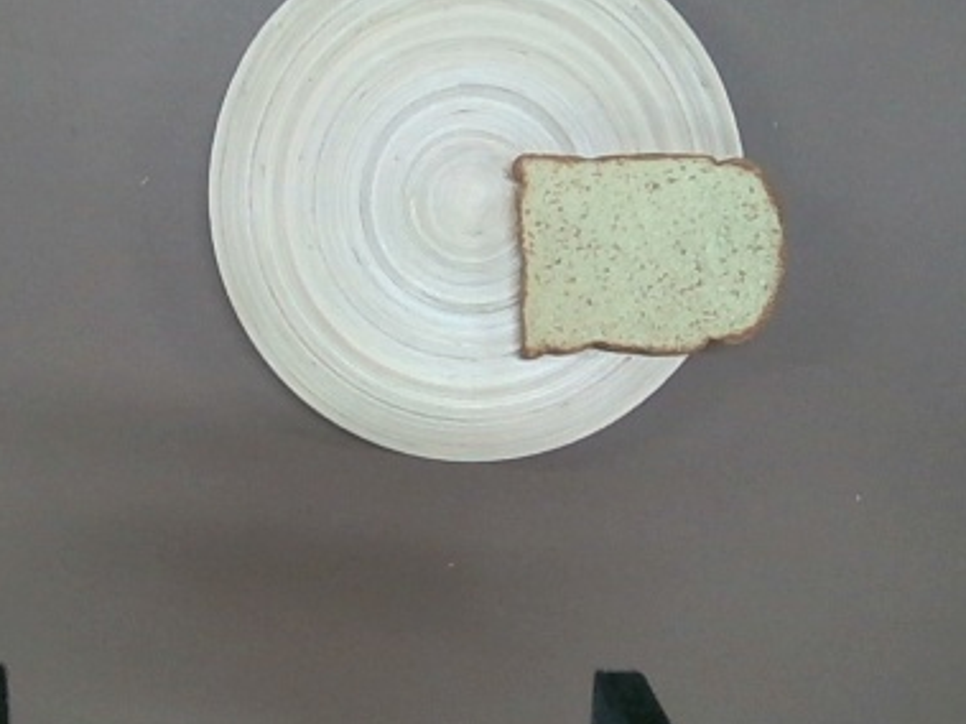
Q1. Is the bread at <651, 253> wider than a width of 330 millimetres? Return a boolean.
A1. false

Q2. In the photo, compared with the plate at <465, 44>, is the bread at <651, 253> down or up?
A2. down

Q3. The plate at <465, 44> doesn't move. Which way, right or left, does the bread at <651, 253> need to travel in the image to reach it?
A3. left

